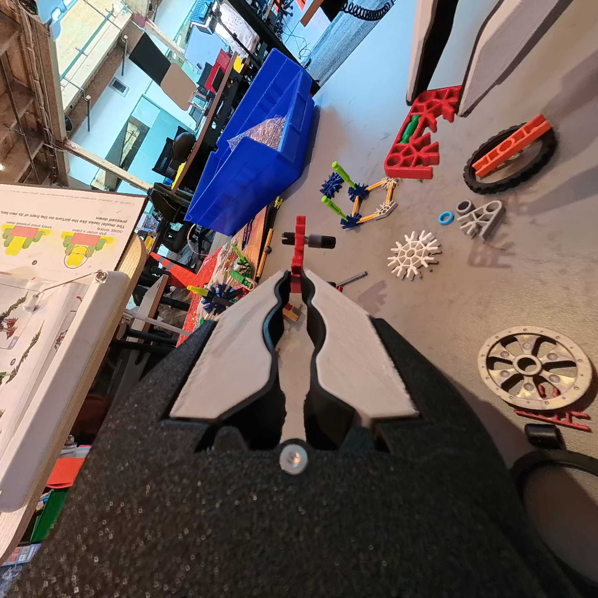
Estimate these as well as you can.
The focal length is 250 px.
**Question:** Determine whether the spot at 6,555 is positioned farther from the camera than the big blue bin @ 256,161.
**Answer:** No

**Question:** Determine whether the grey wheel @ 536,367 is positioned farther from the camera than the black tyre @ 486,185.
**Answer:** No

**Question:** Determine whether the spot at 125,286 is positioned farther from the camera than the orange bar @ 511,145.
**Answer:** Yes

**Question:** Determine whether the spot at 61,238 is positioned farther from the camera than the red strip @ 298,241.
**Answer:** Yes

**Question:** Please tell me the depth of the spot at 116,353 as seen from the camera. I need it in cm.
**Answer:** 120.5 centimetres

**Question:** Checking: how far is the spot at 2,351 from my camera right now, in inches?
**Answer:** 9.9 inches

